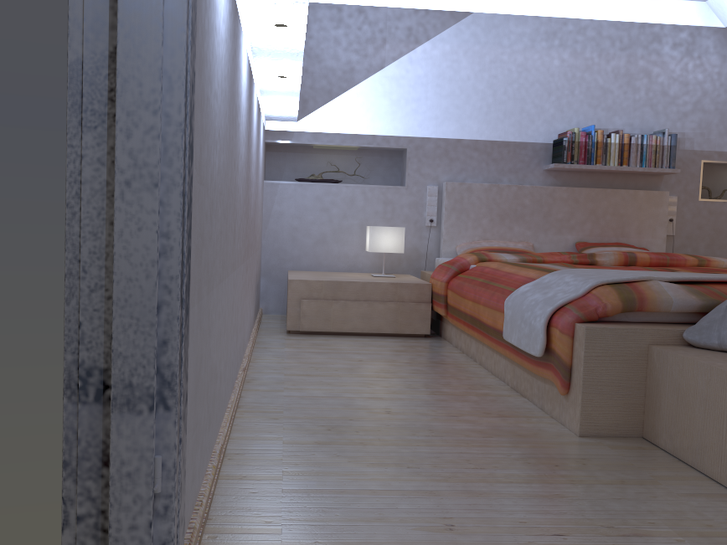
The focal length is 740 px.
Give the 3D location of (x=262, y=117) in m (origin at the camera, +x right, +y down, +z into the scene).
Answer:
(-0.63, -0.97, 4.63)

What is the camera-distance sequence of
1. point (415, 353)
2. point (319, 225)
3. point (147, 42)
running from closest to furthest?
point (147, 42), point (415, 353), point (319, 225)

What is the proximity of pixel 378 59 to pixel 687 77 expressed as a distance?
228 centimetres

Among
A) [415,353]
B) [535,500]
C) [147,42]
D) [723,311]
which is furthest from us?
[415,353]

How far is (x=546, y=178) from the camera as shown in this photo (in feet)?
17.9

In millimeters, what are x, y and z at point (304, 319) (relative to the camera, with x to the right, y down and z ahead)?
(-349, 277, 4379)

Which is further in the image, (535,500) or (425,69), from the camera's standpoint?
(425,69)

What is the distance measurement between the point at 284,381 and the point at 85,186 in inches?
77.0

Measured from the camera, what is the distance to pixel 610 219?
541 cm

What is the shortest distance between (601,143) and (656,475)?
11.9 ft

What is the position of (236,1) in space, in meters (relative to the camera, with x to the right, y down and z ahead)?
(-0.38, -0.82, 2.25)

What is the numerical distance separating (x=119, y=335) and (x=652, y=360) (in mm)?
1787

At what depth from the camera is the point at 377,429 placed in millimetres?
2390

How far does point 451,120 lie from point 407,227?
2.70ft

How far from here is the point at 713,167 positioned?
5889 mm

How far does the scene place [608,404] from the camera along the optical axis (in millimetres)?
2413

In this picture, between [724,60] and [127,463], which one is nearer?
[127,463]

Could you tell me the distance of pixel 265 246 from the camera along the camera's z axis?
527 centimetres

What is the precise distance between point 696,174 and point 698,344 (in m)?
3.63

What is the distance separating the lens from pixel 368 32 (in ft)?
17.2

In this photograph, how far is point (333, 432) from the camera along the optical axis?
2.33m

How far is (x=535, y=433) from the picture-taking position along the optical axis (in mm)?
2431

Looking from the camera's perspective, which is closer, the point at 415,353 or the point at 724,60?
the point at 415,353
